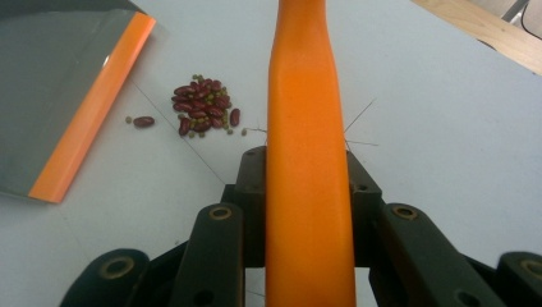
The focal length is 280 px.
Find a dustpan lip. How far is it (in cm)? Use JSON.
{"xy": [96, 106], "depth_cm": 20.2}
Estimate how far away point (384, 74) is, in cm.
25.7
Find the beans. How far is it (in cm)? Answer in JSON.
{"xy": [202, 108], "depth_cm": 22.0}
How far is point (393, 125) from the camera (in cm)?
22.9
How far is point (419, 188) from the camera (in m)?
0.204
